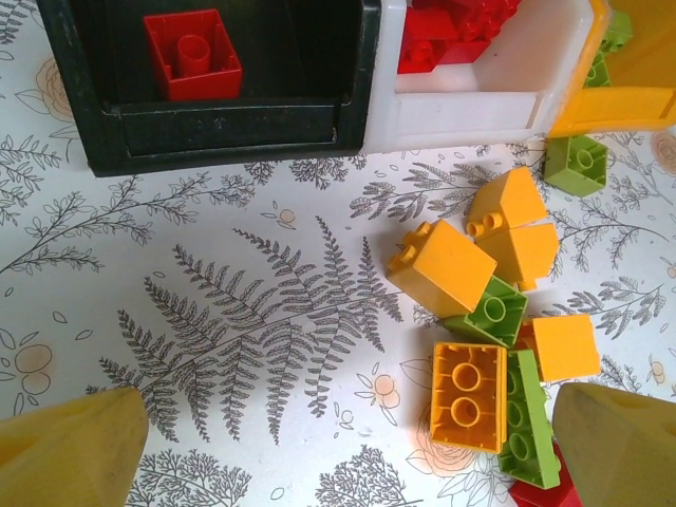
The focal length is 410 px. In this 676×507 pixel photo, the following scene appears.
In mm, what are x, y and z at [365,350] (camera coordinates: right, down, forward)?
(12, 49, 211)

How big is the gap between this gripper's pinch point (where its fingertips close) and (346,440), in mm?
117

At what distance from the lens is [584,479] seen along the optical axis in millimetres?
84

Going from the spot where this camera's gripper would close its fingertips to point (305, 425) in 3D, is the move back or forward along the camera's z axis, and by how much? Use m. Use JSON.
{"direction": "forward", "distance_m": 0.099}

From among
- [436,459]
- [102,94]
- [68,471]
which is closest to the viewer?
[68,471]

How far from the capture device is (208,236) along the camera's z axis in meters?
0.200

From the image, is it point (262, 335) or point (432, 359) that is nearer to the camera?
point (262, 335)

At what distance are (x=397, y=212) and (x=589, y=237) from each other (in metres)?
0.143

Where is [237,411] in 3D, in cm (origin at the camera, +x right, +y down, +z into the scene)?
(-4.7, 7.1, 18.5)

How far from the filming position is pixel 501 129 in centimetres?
23.0

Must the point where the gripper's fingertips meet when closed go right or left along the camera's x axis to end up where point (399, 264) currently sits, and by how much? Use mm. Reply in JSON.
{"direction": "right", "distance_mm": 28}

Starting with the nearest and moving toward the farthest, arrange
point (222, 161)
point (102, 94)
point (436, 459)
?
point (102, 94), point (222, 161), point (436, 459)

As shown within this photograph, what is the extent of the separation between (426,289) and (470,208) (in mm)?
74

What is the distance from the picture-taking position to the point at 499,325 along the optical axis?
218 millimetres

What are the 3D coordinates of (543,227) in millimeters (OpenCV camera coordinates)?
(111, -15, 224)

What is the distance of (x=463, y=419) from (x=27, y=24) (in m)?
0.283

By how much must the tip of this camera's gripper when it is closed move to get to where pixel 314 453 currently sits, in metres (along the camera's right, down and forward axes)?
(-0.015, 0.059, 0.097)

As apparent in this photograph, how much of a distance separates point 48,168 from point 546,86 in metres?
0.255

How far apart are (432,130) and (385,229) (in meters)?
0.058

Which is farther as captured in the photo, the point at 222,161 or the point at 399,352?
the point at 399,352

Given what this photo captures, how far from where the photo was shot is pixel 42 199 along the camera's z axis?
182mm

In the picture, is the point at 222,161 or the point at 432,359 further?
the point at 432,359

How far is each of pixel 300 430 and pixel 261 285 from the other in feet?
0.232

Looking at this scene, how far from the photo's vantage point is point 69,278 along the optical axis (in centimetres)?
17.8

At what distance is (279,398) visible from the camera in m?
0.192

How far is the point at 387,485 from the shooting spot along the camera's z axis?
19.7 centimetres

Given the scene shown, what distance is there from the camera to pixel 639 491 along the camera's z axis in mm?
69
